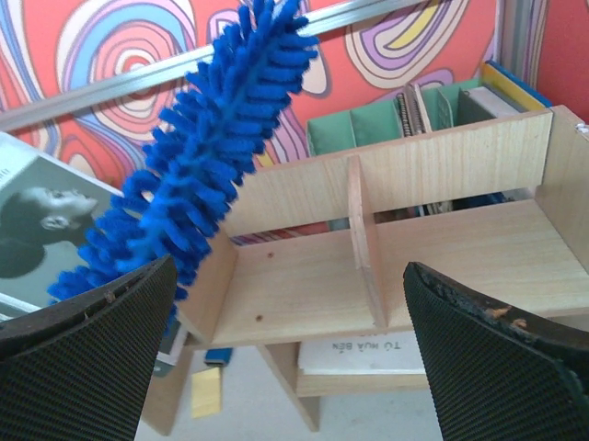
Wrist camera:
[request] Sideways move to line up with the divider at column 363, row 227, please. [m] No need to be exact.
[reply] Roughly 0.06m to the right.
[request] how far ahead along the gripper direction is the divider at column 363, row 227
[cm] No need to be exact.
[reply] It's 11cm.
